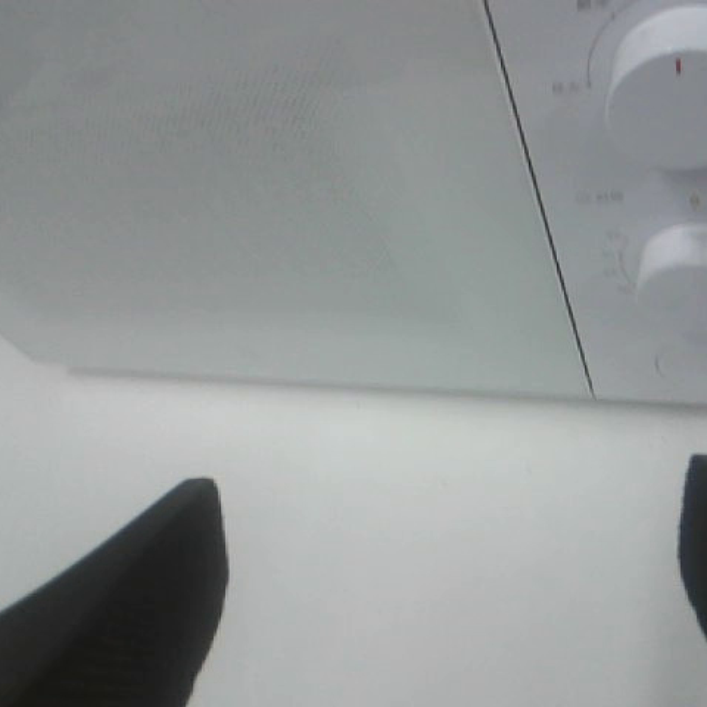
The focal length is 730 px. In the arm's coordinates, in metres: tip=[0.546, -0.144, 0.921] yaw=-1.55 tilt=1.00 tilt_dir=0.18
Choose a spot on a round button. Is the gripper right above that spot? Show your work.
Round button: pixel (703, 367)
Going straight down, the gripper lands at: (542, 696)
Error right in the picture ~ 0.073 m
Error up in the picture ~ 0.107 m
Picture right, in the arm's axes = (cos(yaw), sin(yaw)) = (cos(-1.55), sin(-1.55)) = (0.021, -1.000)
Picture up, in the arm's axes = (-sin(yaw), cos(yaw)) = (1.000, 0.021)
Move = error right * picture right + error up * picture up = 0.073 * (0.021, -1.000) + 0.107 * (1.000, 0.021) = (0.109, -0.071) m
Goal = tip + move = (0.546, -0.144) + (0.109, -0.071) = (0.655, -0.215) m
Distance to move = sqrt(0.109**2 + (-0.071)**2) = 0.130 m
Lined up (within 0.02 m)? 0.130 >= 0.02, so no
